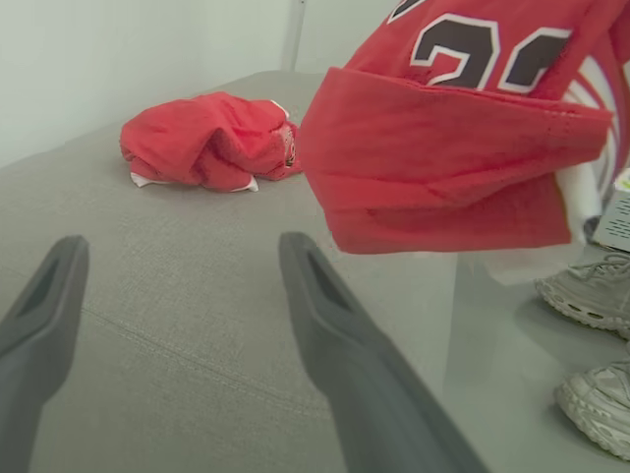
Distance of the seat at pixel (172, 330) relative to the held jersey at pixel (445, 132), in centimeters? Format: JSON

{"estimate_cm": 26.3}

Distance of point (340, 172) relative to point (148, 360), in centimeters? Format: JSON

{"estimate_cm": 23.5}

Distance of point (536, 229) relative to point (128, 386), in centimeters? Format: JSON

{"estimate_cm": 30.0}

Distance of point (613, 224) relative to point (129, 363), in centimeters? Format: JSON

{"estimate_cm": 129.9}

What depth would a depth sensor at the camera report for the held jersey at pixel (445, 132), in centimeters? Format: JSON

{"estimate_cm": 19.1}

